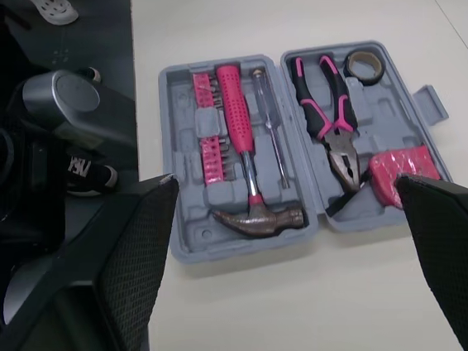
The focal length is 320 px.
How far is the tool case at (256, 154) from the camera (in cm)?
29.8
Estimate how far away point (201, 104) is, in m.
0.32
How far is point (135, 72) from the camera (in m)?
0.35
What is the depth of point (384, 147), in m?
0.30
